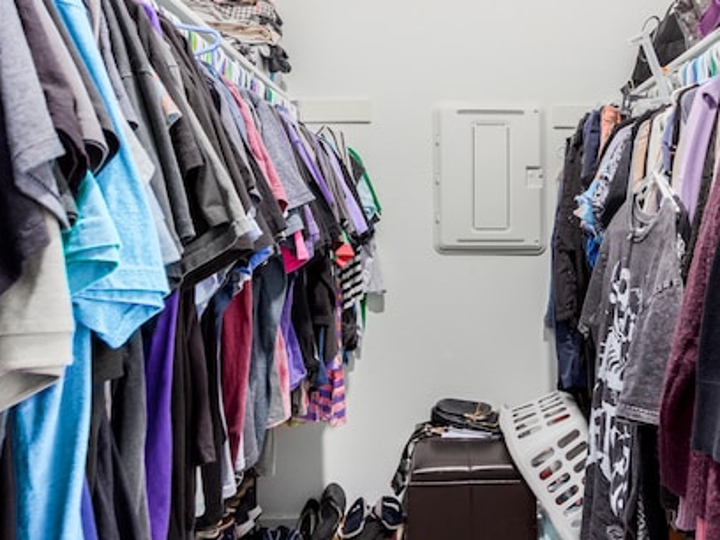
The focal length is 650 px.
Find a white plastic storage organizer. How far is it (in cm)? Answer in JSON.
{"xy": [551, 459], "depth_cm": 189.0}
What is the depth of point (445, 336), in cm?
238.9
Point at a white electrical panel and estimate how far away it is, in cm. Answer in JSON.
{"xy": [487, 180], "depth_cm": 235.9}
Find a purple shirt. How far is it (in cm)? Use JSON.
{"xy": [157, 429], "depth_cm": 96.8}
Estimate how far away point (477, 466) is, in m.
1.89
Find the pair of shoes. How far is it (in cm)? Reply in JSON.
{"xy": [329, 528], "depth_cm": 216.5}
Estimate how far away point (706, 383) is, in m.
0.94
